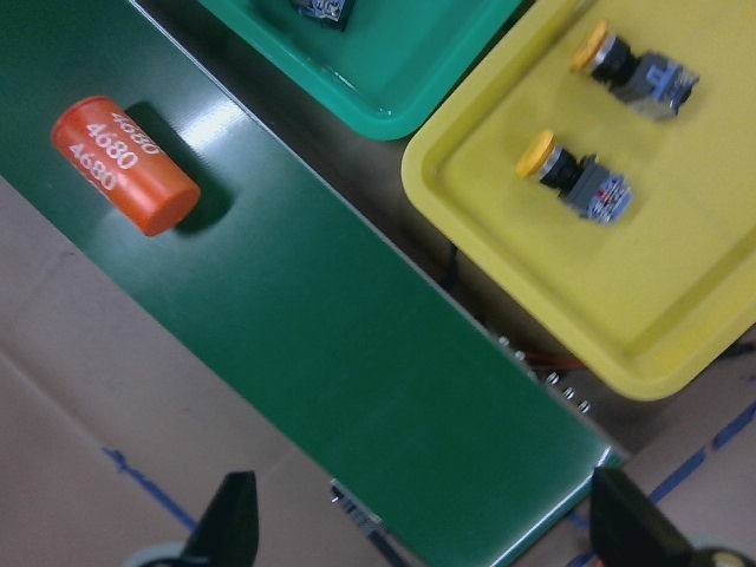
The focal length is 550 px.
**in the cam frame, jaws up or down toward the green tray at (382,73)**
up

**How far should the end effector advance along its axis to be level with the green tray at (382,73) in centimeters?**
26.6 cm

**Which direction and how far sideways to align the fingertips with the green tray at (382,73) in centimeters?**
left by 1.2 cm

